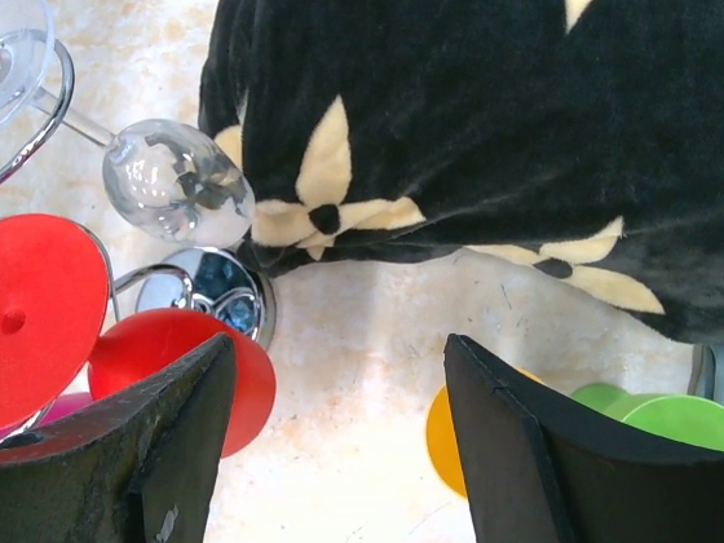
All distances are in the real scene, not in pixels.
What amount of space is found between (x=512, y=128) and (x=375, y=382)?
264 millimetres

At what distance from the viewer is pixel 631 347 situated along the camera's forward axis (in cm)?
44.4

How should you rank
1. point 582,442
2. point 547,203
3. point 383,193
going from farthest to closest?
point 383,193
point 547,203
point 582,442

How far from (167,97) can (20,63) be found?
1.328 feet

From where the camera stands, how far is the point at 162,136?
10.51 inches

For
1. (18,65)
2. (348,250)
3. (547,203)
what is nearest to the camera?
(18,65)

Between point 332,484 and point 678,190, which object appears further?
point 332,484

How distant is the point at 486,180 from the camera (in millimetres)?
338

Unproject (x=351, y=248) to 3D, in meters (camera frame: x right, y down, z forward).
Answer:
(-0.010, -0.020, 0.439)

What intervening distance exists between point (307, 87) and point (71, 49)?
426 millimetres

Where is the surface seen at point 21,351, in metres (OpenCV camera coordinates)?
(-0.111, 0.026, 0.162)

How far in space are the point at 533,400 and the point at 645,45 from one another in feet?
0.885

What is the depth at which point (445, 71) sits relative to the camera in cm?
31.5

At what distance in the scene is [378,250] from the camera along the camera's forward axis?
0.431 metres

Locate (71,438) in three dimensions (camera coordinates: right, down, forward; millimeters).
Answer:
(-43, 25, 73)

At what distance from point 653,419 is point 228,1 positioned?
16.11 inches

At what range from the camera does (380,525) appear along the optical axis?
1.495ft

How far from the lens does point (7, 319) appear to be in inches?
6.62

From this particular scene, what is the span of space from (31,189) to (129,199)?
40.2 cm

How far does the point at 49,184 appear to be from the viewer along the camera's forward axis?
57.3cm

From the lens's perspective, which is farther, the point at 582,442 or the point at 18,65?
the point at 18,65

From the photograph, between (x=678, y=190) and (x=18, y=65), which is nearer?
(x=18, y=65)

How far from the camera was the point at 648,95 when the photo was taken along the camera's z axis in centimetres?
28.6
